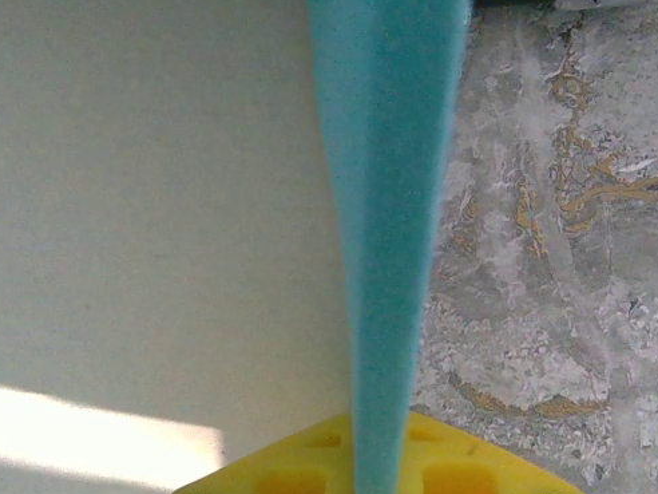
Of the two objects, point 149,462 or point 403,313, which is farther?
point 149,462

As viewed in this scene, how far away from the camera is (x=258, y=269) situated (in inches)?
5.34

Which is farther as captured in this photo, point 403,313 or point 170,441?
point 170,441

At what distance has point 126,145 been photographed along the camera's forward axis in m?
0.14

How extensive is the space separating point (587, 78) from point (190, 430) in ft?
0.47

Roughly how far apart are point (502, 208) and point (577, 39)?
0.06m

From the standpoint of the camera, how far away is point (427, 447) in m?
0.08

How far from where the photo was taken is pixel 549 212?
5.34 inches

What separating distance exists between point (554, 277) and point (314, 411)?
0.07m

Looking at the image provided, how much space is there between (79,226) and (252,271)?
4.6cm

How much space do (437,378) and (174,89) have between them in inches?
4.04

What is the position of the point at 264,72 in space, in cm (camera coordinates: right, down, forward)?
(-1.7, -4.7, 14.3)

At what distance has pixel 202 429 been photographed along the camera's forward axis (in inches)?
5.09

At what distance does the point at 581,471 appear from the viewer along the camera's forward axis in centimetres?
12.3

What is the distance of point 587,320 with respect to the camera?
12.9cm

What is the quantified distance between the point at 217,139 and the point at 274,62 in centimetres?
2.7

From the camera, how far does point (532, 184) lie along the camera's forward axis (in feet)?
0.45

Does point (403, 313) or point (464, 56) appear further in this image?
point (464, 56)

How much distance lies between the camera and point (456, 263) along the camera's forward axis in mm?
134

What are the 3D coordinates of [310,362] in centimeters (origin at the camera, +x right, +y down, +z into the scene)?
(-0.4, 2.9, 13.1)

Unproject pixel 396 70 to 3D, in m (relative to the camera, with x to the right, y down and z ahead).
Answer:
(0.005, -0.013, 0.039)
